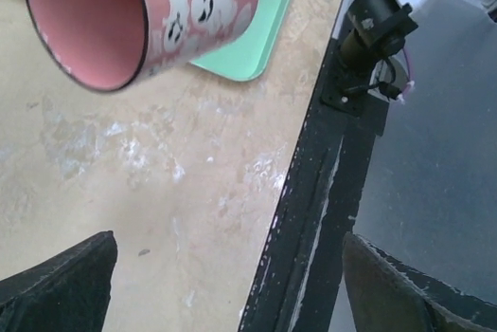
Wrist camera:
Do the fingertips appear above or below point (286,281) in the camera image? Above.
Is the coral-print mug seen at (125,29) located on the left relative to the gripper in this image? Yes.
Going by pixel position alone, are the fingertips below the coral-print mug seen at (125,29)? Yes.
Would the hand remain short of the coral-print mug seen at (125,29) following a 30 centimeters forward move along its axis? No.
